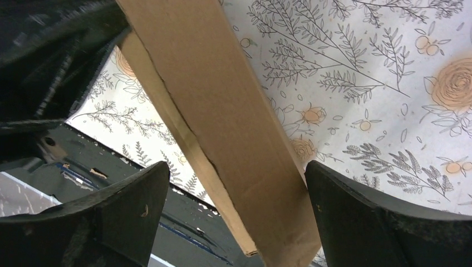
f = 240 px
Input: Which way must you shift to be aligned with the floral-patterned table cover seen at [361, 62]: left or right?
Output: Right.
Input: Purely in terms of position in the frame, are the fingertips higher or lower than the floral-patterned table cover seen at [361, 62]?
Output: Lower.
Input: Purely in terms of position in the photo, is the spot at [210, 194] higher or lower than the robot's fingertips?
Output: Lower.
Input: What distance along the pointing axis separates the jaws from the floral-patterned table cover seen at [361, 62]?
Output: About 0.095 meters.
